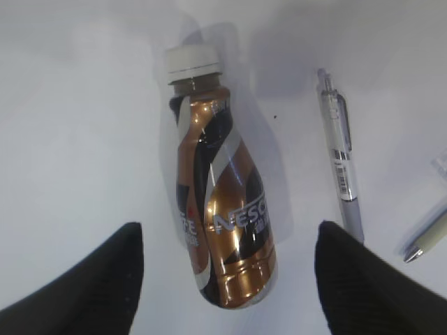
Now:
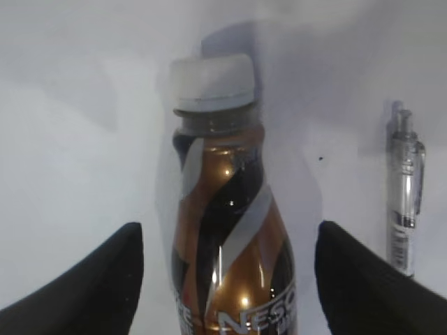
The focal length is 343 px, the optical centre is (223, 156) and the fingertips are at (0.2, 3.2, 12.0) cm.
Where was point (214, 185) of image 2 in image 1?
[199, 126]
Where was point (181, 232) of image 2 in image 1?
[181, 167]
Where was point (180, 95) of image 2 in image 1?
[170, 70]
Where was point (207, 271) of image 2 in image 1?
[202, 187]
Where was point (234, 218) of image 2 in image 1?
[215, 149]
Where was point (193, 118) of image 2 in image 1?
[181, 84]
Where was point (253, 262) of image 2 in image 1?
[232, 177]
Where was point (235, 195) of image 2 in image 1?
[214, 134]
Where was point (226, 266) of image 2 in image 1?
[214, 182]
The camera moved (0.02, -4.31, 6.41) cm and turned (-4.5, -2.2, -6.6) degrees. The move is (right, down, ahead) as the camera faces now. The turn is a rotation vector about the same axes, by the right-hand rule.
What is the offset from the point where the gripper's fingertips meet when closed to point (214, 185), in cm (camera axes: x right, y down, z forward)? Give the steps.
In image 1: (199, 126)
Lens distortion: small
Corrected for the turn = (199, 126) rotated by (4.5, 2.2, 6.6) degrees = (217, 97)
Disparity in y = 97 − 185 = -88 px
Pixels from centre = 97 − 156 = -59 px
Depth = (focal length × move down − pixels from centre × move ahead) ÷ disparity = (343 × (-4.31) − (-59) × 6.41) ÷ (-88) = (-1478.33 − (-378.19)) ÷ (-88) = -1100.14 ÷ (-88) = 12.5 cm
Right of the camera = (x − centre x) × depth ÷ focal length = (214 − 223) × 12.5 ÷ 343 = -0.3 cm
Down from the camera = (y − centre y) × depth ÷ focal length = (185 − 156) × 12.5 ÷ 343 = 1.1 cm
From the fingertips = (right, down, depth) − fingertips = (-0.3, 1.1, 12.5) − (0.2, 3.2, 12.0) = (-0.5, -2.1, 0.5) cm
If I closed now, would that point be between the fingertips? no
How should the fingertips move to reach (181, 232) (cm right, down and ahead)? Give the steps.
In image 1: (181, 167)
Lens distortion: small
Corrected for the turn = (181, 167) rotated by (4.5, 2.2, 6.6) degrees = (195, 136)
Disparity in y = 136 − 232 = -96 px
Pixels from centre = 136 − 156 = -20 px
Depth = (focal length × move down − pixels from centre × move ahead) ÷ disparity = (343 × (-4.31) − (-20) × 6.41) ÷ (-96) = (-1478.33 − (-128.2)) ÷ (-96) = -1350.13 ÷ (-96) = 14.1 cm
Right of the camera = (x − centre x) × depth ÷ focal length = (181 − 223) × 14.1 ÷ 343 = -1.7 cm
Down from the camera = (y − centre y) × depth ÷ focal length = (232 − 156) × 14.1 ÷ 343 = 3.1 cm
From the fingertips = (right, down, depth) − fingertips = (-1.7, 3.1, 14.1) − (0.2, 3.2, 12.0) = (-1.9, -0.1, 2.1) cm
If I closed now, would that point be between the fingertips? no
